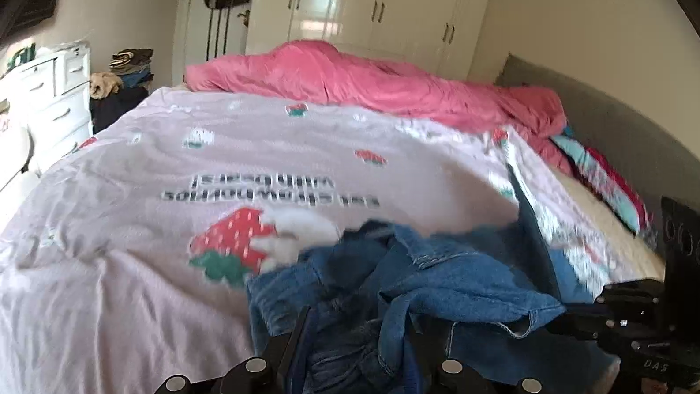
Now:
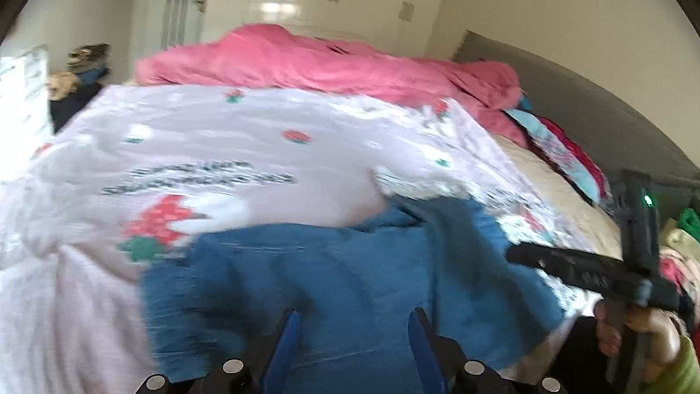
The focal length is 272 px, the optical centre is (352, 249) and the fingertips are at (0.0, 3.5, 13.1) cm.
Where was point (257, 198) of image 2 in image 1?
[344, 220]
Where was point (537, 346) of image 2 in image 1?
[593, 383]
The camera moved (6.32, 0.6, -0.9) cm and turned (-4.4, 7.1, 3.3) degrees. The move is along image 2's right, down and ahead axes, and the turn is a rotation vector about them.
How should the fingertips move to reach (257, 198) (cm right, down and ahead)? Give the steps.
Same point in image 1: (344, 220)
Lens distortion: too large to triangulate
Depth: about 30.6 cm
Right of the camera: about -11.3 cm
Down from the camera: about -6.1 cm
Offset = (right, down, depth) - fingertips = (-11.3, -6.1, 30.6) - (0.0, 3.5, 13.1) = (-11.3, -9.6, 17.5) cm
Would the fingertips close on that exact spot? no
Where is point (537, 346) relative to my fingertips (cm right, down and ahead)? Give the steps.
Same point in image 1: (593, 383)
Lens distortion: too large to triangulate
Depth: about 25.5 cm
Right of the camera: about 22.2 cm
Down from the camera: about 11.5 cm
Offset = (right, down, depth) - fingertips = (22.2, 11.5, 25.5) - (0.0, 3.5, 13.1) = (22.2, 8.0, 12.4) cm
Would the fingertips close on that exact spot? no
